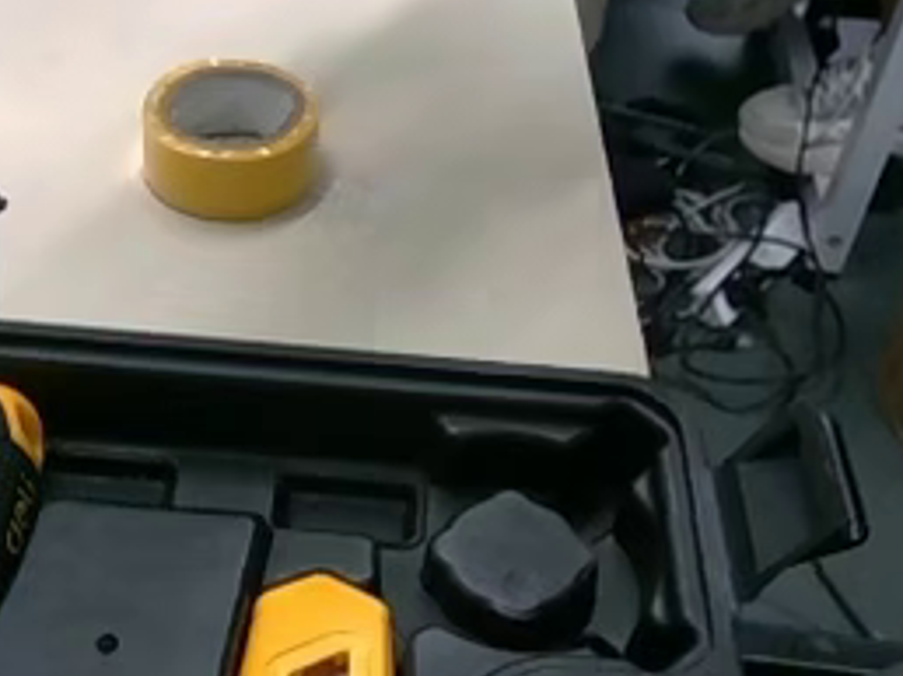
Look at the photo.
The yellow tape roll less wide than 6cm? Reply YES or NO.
YES

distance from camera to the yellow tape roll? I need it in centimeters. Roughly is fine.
Roughly 35cm

